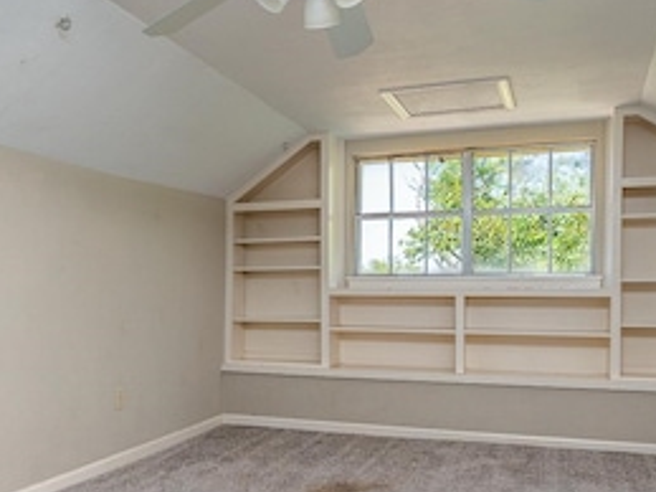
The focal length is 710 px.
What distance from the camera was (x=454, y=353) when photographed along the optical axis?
17.2ft

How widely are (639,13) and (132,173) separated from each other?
9.19 ft

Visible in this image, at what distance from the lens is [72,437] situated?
3706 millimetres

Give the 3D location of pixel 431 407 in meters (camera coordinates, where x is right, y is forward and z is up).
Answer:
(0.73, 5.09, -1.17)

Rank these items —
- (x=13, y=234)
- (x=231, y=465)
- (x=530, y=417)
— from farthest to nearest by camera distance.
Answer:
(x=530, y=417)
(x=231, y=465)
(x=13, y=234)

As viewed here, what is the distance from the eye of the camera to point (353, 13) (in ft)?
7.52

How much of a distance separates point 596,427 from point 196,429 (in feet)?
9.00

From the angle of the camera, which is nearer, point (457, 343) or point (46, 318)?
point (46, 318)

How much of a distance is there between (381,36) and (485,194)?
227cm

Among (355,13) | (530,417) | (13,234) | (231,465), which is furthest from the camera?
(530,417)

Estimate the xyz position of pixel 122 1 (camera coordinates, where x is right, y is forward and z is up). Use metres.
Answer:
(-0.86, 2.96, 1.01)

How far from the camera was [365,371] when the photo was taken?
17.1 feet

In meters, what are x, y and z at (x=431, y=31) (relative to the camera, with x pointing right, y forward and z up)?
(0.45, 3.37, 0.96)

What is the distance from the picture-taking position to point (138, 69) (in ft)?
11.4

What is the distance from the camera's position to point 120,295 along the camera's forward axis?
421 centimetres

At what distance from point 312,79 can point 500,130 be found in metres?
1.78

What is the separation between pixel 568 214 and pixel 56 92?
358 centimetres

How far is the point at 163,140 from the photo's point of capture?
4.22m

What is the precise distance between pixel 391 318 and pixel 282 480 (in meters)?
1.90

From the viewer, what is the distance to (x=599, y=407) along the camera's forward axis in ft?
15.7

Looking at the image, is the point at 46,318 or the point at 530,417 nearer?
the point at 46,318

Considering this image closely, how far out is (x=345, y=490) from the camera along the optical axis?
371 centimetres
